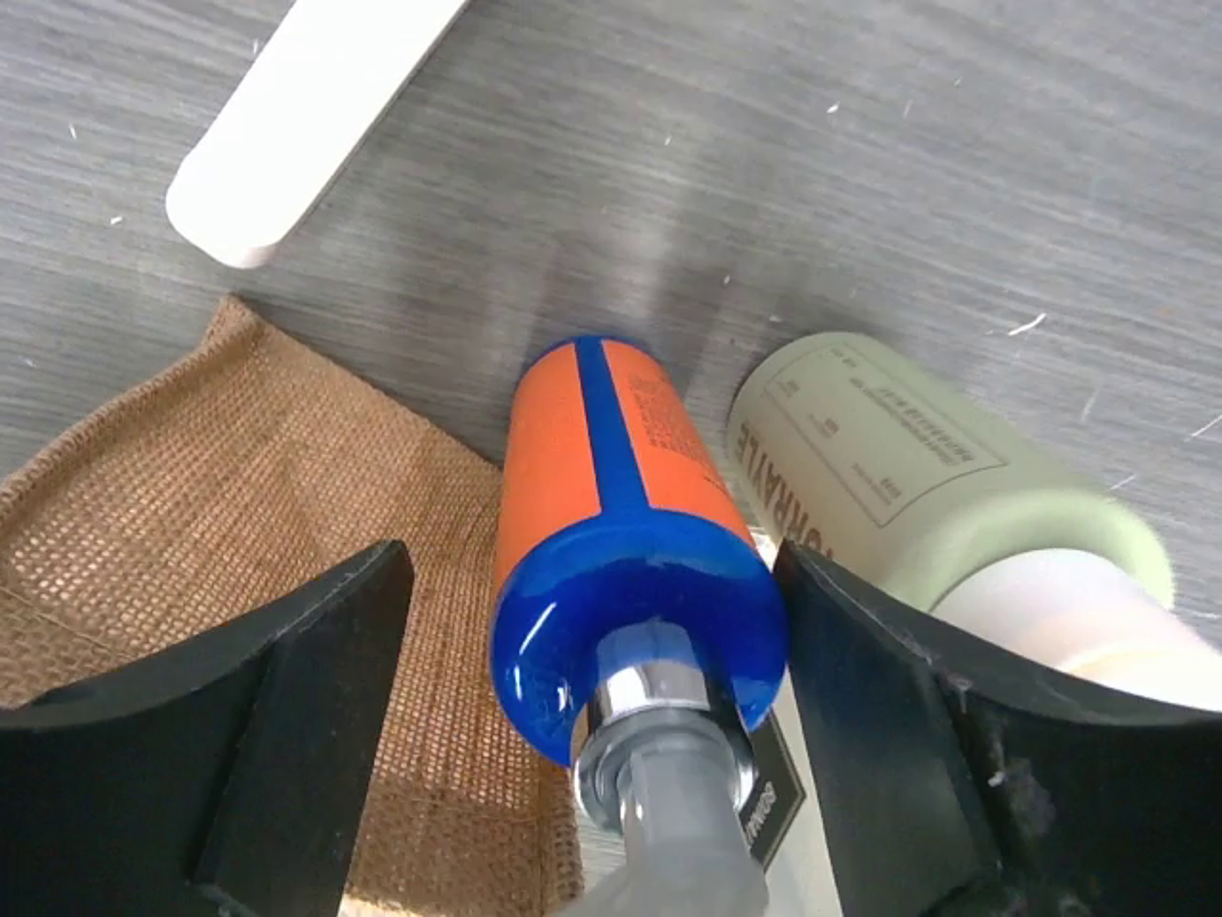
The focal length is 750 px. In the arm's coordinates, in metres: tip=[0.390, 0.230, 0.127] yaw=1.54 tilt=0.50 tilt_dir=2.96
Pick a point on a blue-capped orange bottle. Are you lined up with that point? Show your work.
Blue-capped orange bottle: at (631, 575)
Spot straight below the gripper: (589, 556)
Offset right in the image ≈ 0.005 m
Offset up in the image ≈ 0.010 m (measured parallel to the ground, though from here the point appears below the landing spot)
Image right, in the arm's axes = (cos(yaw), sin(yaw)) = (cos(1.54), sin(1.54)) = (0.031, 1.000)
Image up, in the arm's axes = (-sin(yaw), cos(yaw)) = (-1.000, 0.031)
Move = offset right × image right + offset up × image up = 0.005 × (0.031, 1.000) + 0.010 × (-1.000, 0.031) = (-0.010, 0.005) m
Target = tip + move = (0.390, 0.230) + (-0.010, 0.005) = (0.380, 0.235) m
Distance to move = √((-0.010)² + 0.005²) = 0.011 m
Lined up (within 0.02 m)? 0.011 < 0.02, so yes
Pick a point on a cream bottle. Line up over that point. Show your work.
Cream bottle: at (898, 461)
Spot straight below the gripper: (589, 556)
Offset right in the image ≈ 0.070 m
Offset up in the image ≈ 0.011 m
Image right, in the arm's axes = (cos(yaw), sin(yaw)) = (cos(1.54), sin(1.54)) = (0.031, 1.000)
Image up, in the arm's axes = (-sin(yaw), cos(yaw)) = (-1.000, 0.031)
Move = offset right × image right + offset up × image up = 0.070 × (0.031, 1.000) + 0.011 × (-1.000, 0.031) = (-0.009, 0.070) m
Target = tip + move = (0.390, 0.230) + (-0.009, 0.070) = (0.381, 0.300) m
Distance to move = √((-0.009)² + 0.070²) = 0.071 m
Lined up before moving (within 0.02 m)? 0.071 ≥ 0.02, so no
